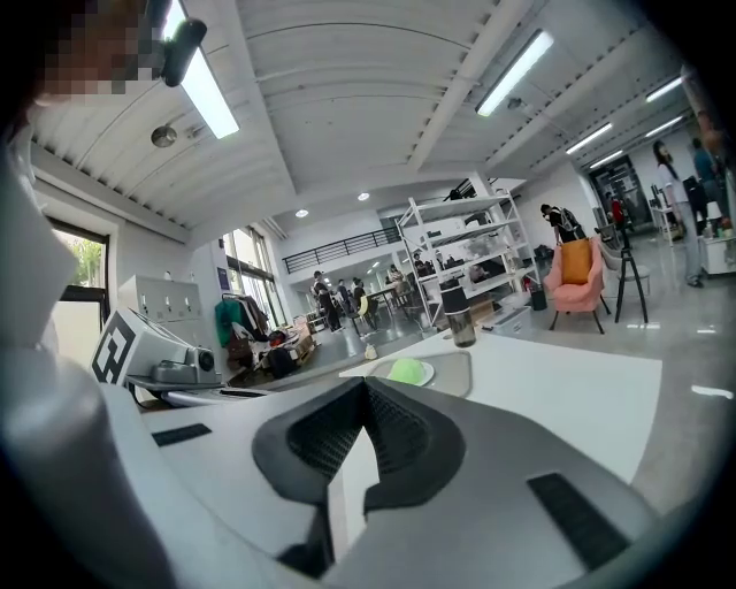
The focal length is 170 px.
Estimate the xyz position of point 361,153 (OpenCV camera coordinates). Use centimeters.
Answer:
(-7.4, -189.2, 201.0)

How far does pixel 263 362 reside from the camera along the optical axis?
2.36 meters

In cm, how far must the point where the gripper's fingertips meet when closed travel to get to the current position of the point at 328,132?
236.3

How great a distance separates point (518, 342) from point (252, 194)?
3058mm

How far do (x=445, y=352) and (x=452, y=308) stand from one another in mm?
161

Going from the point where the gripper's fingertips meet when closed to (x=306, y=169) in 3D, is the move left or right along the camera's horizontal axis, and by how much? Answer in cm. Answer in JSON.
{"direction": "left", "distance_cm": 80.9}

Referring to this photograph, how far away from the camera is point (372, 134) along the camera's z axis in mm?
1708

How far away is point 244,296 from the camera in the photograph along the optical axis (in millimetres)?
2849

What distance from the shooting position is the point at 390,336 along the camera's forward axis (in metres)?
2.76

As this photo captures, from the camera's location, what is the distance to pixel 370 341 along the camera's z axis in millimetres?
2813

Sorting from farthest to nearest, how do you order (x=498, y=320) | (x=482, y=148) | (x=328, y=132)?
(x=482, y=148), (x=498, y=320), (x=328, y=132)

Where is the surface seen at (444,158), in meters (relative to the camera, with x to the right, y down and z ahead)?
(1.361, -2.354, 2.466)

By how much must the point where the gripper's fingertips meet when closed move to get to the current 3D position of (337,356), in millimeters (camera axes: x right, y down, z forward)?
(-445, 930, 2444)

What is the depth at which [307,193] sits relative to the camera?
2236 mm

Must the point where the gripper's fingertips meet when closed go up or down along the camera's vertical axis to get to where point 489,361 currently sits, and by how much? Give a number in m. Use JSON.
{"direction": "down", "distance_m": 0.150}

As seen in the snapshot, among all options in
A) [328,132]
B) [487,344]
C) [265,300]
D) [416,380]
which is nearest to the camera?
[416,380]

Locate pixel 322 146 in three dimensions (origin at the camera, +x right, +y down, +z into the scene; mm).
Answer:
(-536, -1752, 1704)

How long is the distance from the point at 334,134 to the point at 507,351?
2422mm

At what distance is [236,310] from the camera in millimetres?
2451

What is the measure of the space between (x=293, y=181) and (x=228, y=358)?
286.0cm

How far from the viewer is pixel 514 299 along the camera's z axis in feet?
7.48

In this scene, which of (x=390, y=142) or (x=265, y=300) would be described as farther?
(x=265, y=300)

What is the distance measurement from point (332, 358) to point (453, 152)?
155.89 inches

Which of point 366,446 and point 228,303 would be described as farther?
point 228,303

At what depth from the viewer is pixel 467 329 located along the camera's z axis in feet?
1.82

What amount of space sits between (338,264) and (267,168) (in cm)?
319.4

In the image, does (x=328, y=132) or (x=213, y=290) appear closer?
(x=328, y=132)
